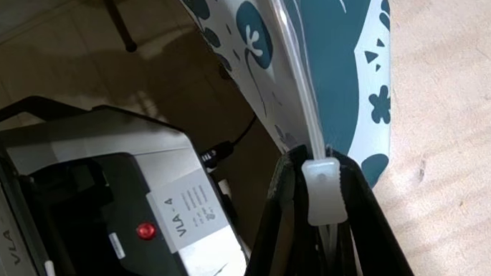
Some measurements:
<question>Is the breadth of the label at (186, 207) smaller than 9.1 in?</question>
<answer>Yes.</answer>
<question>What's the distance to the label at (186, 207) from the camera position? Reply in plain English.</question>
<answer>28.3 in, roughly.</answer>
